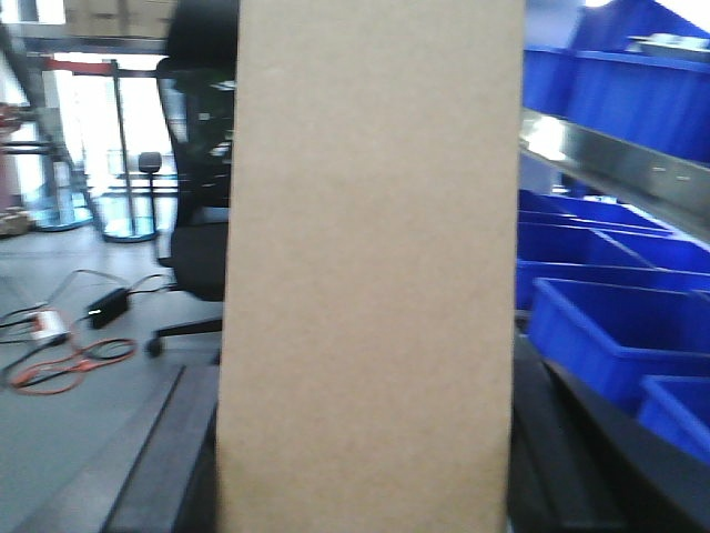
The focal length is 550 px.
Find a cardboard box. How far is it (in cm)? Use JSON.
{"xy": [372, 222], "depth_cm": 8.8}
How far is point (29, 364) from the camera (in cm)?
174.3
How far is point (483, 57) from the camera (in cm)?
9.0
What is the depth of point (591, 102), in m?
1.164
